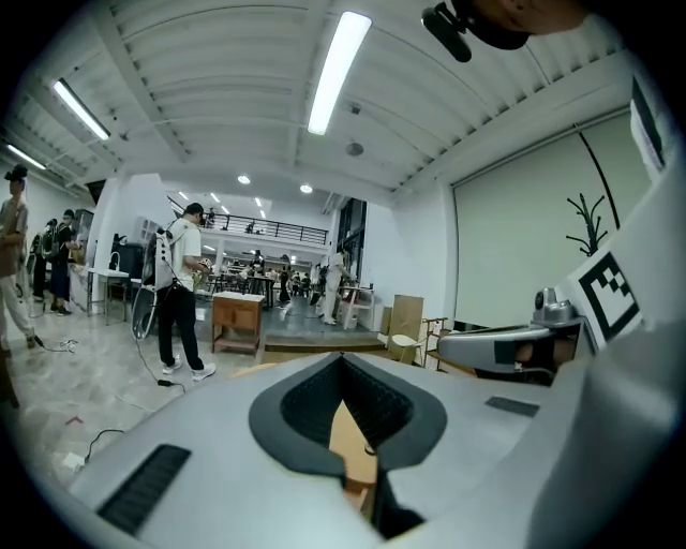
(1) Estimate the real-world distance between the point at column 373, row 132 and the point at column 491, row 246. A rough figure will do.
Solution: 1.9 metres
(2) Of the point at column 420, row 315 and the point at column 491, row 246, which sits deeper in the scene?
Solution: the point at column 420, row 315
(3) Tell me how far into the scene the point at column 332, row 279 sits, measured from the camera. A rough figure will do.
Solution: 2.9 metres
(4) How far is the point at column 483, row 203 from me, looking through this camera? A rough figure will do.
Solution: 1.5 metres
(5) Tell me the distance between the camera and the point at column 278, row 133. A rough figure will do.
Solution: 1.6 metres
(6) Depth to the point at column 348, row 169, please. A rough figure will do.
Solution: 2.4 metres
